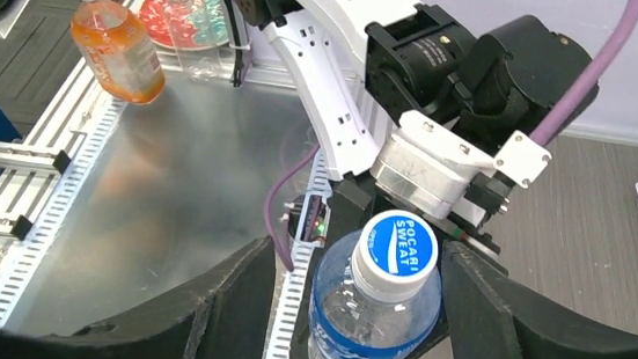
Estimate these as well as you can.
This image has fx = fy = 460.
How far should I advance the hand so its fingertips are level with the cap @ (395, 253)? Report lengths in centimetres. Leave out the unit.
0.6
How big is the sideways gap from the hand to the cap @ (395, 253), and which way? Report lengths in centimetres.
1.3 to the right
